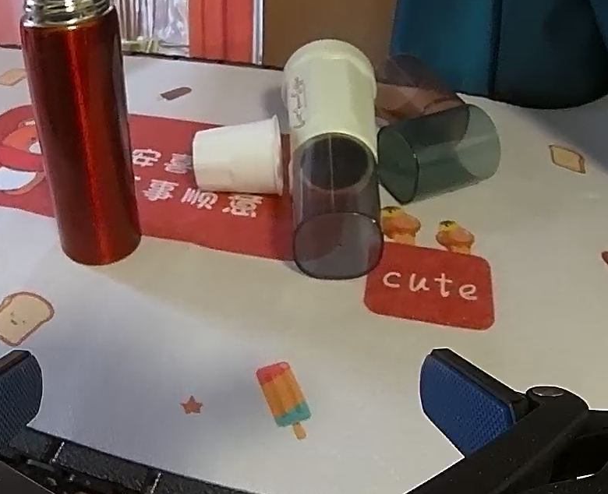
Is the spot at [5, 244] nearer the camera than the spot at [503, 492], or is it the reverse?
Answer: spot at [503, 492]
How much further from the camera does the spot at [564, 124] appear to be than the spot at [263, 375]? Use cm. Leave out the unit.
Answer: 22.9
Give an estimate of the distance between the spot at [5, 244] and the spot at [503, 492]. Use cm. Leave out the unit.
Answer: 42.6
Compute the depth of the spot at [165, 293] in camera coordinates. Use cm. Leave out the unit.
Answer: 38.5
